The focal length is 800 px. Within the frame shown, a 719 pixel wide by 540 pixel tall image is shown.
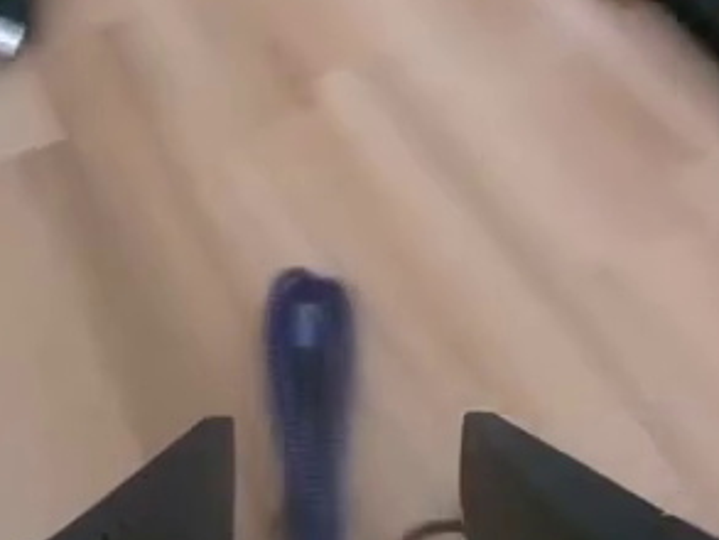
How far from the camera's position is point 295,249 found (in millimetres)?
284

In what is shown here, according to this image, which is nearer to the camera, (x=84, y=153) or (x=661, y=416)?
(x=661, y=416)

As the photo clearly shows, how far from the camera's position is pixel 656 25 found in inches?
14.17

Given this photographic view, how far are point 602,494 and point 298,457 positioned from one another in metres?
0.17

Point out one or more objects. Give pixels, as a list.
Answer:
- purple cable (310, 482)

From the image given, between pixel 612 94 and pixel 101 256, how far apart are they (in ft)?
0.70

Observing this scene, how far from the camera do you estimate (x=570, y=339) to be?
0.906 ft

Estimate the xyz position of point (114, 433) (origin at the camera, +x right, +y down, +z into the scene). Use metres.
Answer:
(-0.078, 0.051, 0.242)

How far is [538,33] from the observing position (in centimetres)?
35.2

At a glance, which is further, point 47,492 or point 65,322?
point 65,322

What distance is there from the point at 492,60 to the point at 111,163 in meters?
0.16

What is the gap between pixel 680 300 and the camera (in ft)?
0.95

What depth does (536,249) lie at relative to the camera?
29.4 centimetres

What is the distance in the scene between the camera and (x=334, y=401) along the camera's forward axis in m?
0.25

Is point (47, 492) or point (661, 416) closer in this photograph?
point (47, 492)

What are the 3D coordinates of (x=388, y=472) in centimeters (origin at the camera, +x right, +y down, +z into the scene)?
(0.9, 6.3, 24.5)

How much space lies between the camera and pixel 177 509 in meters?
0.07

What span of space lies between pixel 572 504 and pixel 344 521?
16.6 cm
